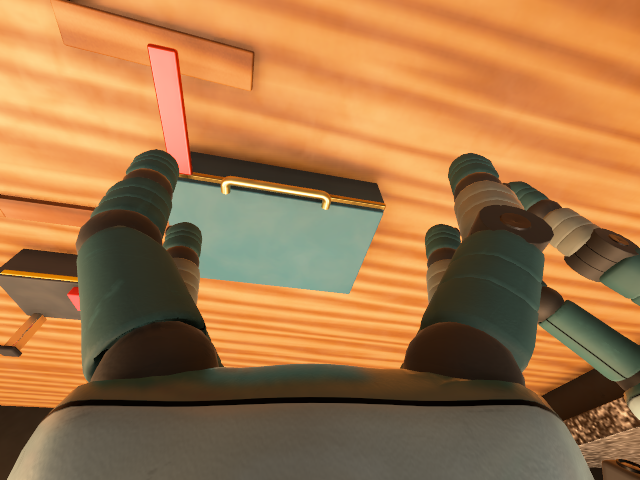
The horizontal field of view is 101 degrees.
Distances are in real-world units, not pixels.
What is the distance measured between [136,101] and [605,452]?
119.0cm

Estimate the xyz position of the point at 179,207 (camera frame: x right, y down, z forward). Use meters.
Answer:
(-0.137, -0.032, 0.260)

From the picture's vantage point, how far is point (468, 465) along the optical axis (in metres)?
0.028

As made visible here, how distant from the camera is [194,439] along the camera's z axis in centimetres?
2.9

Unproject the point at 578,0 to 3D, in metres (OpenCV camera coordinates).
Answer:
(0.203, -0.188, 0.209)

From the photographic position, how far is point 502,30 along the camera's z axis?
0.723ft

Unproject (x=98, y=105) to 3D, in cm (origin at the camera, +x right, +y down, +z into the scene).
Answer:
(-21.0, -12.8, 25.2)

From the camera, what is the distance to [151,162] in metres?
0.099

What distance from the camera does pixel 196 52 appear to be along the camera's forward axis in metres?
0.220

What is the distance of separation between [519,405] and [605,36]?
13.62 inches

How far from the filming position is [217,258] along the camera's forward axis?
0.306 meters

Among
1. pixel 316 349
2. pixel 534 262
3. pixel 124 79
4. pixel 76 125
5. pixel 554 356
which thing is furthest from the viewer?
pixel 554 356

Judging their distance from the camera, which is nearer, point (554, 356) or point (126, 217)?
point (126, 217)

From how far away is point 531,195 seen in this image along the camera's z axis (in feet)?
0.465

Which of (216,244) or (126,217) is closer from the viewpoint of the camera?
(126,217)

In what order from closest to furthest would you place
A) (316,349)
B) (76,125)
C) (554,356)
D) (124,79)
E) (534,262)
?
(534,262) → (124,79) → (76,125) → (316,349) → (554,356)

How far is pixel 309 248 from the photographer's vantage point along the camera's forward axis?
298 mm

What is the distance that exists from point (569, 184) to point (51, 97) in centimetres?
55.4

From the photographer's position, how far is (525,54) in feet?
0.759

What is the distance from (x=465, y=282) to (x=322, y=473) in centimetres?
4.4

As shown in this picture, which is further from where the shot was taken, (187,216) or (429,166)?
(429,166)

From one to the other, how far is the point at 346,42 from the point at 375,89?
0.046 meters

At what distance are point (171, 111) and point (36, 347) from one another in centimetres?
66.4
